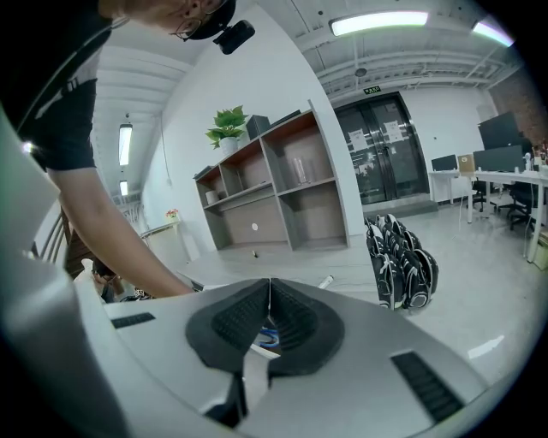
[request] Estimate the distance between the camera and the green potted plant at (227, 127).
[reply] about 24.2 inches
[request] The point at (263, 121) or the point at (200, 253), which one's closer?
[reply] the point at (263, 121)
[request] What's the camera depth reading for the point at (301, 236)?
[reply] about 27.3 inches
[request] Looking at this photo, what's the depth of the point at (282, 161)?
[reply] about 25.0 inches
[request] Depth estimate for the point at (298, 179), please.
[reply] about 22.1 inches
